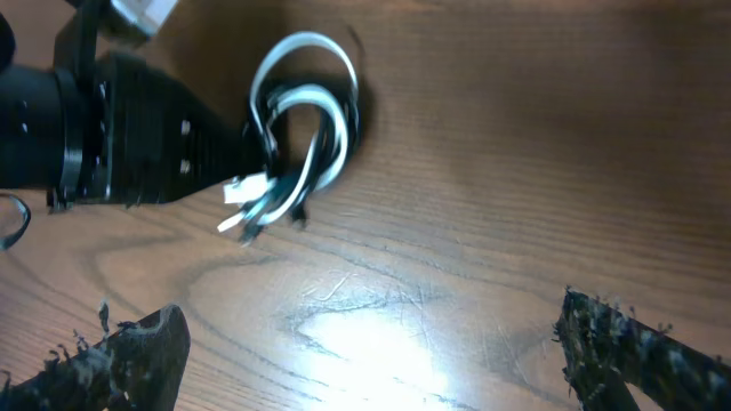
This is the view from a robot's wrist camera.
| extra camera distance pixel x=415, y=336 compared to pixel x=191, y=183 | 0.04 meters |
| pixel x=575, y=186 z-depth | 0.21 meters |
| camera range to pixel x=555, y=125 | 0.22 meters |
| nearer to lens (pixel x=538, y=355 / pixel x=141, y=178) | pixel x=141, y=178 |
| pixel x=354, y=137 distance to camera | 0.25 meters |
